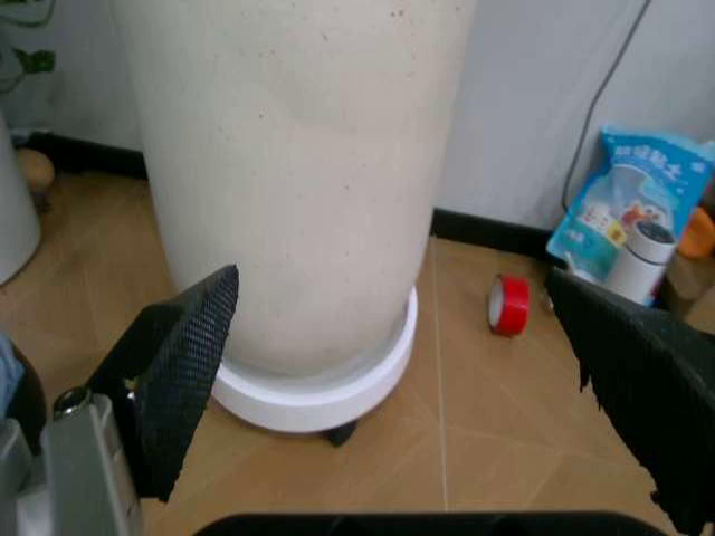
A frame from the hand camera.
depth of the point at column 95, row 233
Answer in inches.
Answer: 33
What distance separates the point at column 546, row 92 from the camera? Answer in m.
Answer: 0.77
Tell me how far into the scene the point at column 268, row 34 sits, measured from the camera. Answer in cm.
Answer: 27
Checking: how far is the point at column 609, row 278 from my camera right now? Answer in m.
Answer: 0.67
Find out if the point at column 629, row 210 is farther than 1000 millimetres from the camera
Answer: no
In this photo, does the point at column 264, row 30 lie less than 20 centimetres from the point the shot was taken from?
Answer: no
